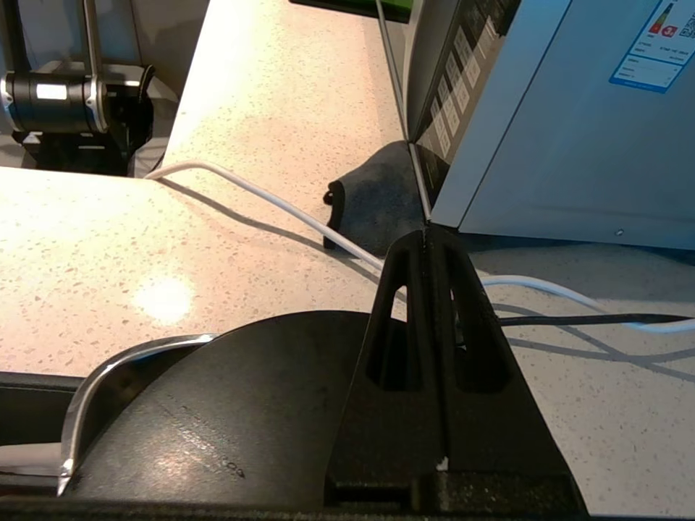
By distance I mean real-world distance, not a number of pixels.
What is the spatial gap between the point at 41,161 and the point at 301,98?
1.00m

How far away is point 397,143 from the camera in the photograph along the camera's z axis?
0.46 metres

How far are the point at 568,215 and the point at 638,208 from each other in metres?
0.06

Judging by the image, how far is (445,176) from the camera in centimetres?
34.9

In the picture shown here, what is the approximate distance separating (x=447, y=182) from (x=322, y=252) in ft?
0.37

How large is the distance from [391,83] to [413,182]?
0.21 metres

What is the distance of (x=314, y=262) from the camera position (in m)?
0.37

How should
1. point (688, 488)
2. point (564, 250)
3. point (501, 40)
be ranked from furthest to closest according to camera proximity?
point (564, 250)
point (688, 488)
point (501, 40)

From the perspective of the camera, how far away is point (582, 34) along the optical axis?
26.4cm

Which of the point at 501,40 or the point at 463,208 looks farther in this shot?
the point at 463,208

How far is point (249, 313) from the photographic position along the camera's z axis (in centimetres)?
33.3

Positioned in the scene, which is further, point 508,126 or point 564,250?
point 564,250

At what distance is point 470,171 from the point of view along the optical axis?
342mm

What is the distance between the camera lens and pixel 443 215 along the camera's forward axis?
1.235ft

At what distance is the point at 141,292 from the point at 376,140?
0.28 meters

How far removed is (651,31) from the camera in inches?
10.37

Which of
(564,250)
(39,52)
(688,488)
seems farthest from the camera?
(39,52)

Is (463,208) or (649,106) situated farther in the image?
(463,208)

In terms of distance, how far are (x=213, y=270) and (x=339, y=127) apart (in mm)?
221

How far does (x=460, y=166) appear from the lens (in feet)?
1.11

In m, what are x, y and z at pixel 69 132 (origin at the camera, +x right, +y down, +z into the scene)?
(-0.631, -0.291, 1.101)

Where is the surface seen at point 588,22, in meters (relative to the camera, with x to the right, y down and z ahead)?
(0.141, -0.140, 0.259)

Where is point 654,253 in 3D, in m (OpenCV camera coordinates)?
(0.320, -0.007, 0.455)
